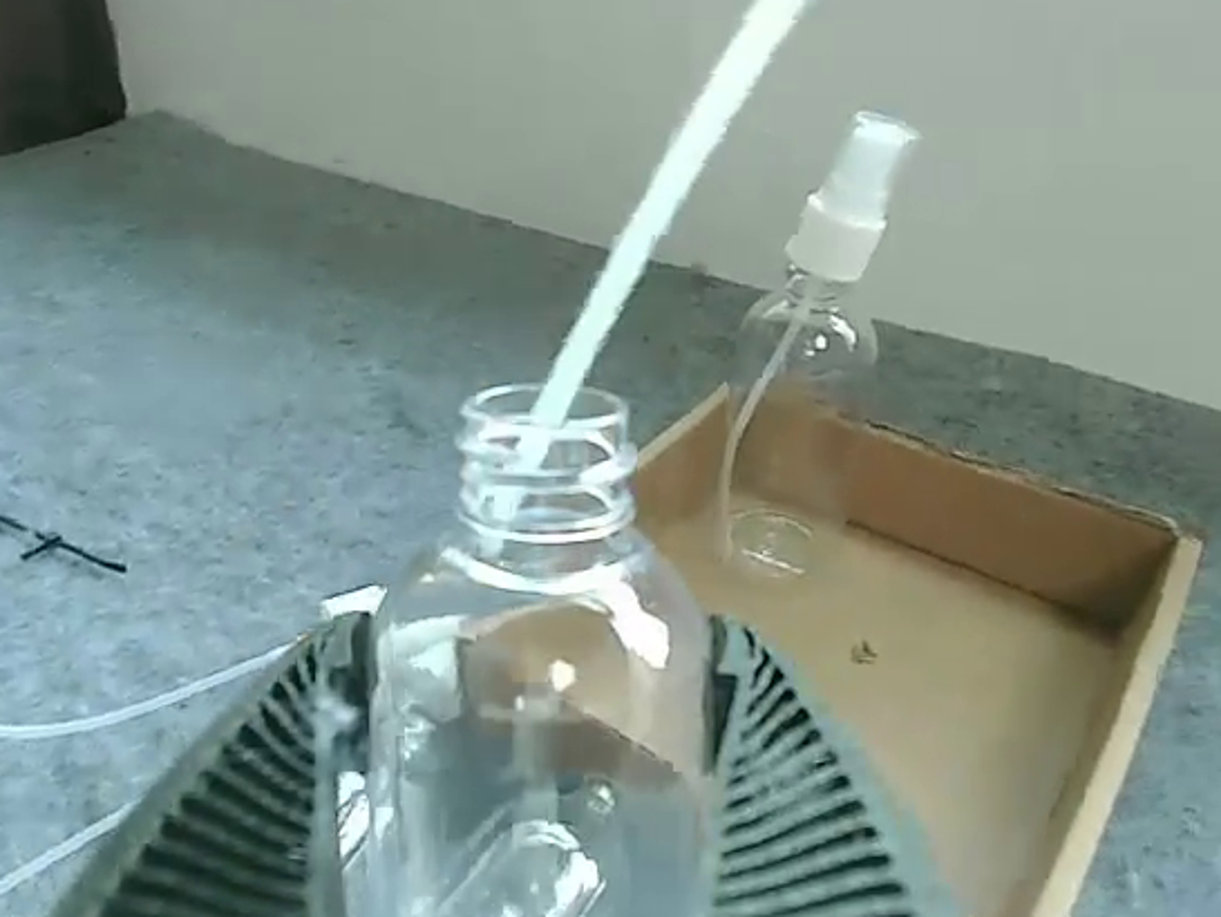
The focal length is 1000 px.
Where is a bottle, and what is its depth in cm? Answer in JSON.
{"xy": [803, 343], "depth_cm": 29.0}
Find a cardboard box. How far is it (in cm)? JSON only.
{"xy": [987, 627], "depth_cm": 31.5}
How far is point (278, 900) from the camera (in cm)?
8.5
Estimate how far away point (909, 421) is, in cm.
41.2
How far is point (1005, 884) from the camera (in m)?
0.245
